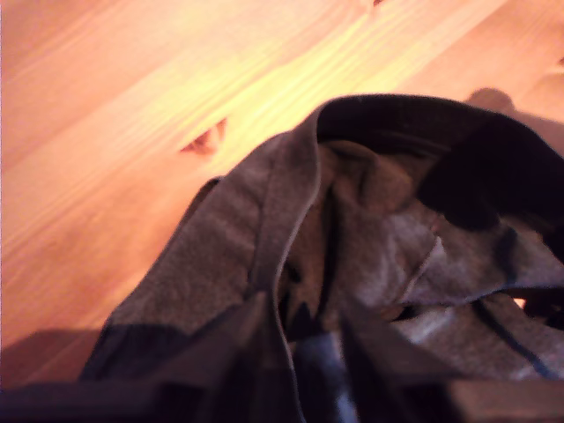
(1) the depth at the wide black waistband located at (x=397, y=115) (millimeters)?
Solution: about 171 millimeters
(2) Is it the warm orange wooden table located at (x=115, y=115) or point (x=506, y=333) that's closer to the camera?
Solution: point (x=506, y=333)
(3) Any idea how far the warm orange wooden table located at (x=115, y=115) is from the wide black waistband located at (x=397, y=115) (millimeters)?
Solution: about 150 millimeters
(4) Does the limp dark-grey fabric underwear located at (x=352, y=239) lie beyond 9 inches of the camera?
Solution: no
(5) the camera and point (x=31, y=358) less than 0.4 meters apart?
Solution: yes
